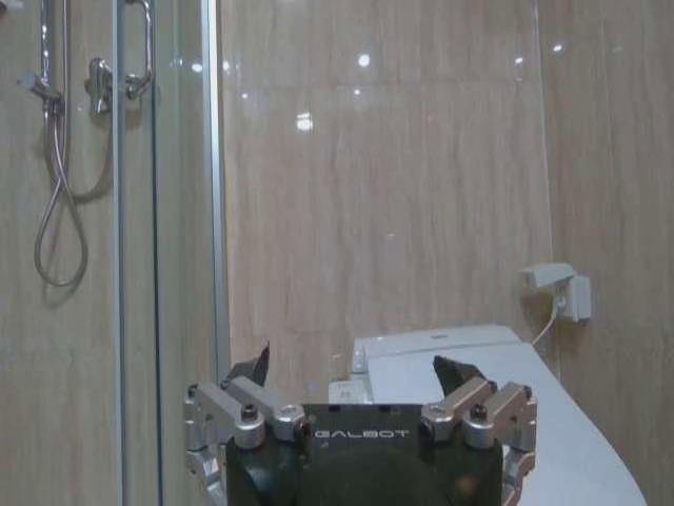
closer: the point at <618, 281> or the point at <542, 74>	point at <618, 281>
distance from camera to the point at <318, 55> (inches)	41.4
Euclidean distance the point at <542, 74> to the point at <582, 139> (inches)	8.6
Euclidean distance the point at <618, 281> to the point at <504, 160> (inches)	15.2
